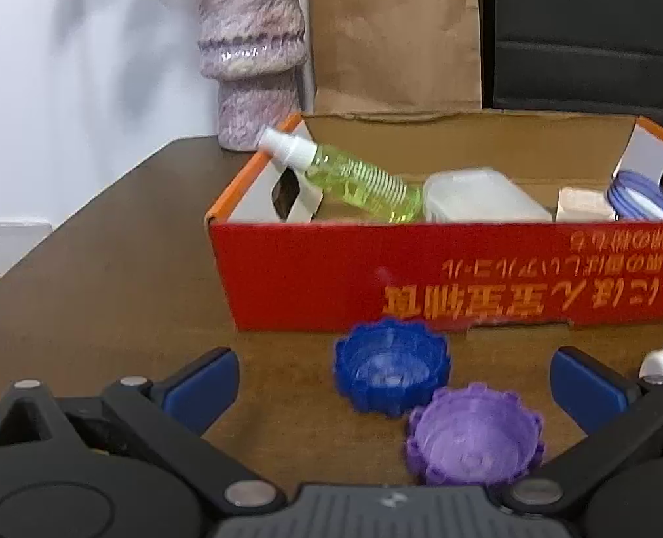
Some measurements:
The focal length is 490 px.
Q: How far back from the lens is the green spray bottle at 357,180, in cm? Digits only.
A: 33.5
Q: What distance separates the brown paper bag at 395,17 from the camera, in cm? Digits only.
A: 51.2
Q: For this image, determine the depth of the red cardboard box at 491,274. Measure in cm. Digits only.
A: 23.7
Q: Please report the distance between the lens and the blue toothed cap at 391,372. Measure in cm. Digits only.
A: 22.2
Q: Looking at this photo, what's the depth of the purple toothed cap at 472,442, in cm? Digits only.
A: 17.8
Q: Tell me which of pixel 109,27 and the purple-rimmed lid at 644,200 is more distant from the lens.
A: pixel 109,27
Q: Which is the more faraway one, pixel 411,167 or pixel 253,364?
A: pixel 411,167
